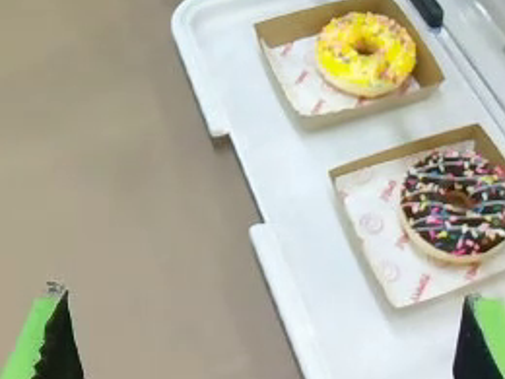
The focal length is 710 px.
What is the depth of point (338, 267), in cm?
53.5
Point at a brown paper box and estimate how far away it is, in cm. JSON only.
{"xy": [303, 24], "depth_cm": 68.6}
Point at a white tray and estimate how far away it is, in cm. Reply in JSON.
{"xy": [377, 364], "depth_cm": 48.3}
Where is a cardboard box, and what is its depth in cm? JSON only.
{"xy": [317, 103], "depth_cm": 63.3}
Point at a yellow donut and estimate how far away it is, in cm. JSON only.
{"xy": [364, 53], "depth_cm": 65.5}
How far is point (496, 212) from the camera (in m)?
0.52
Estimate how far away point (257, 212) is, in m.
0.58
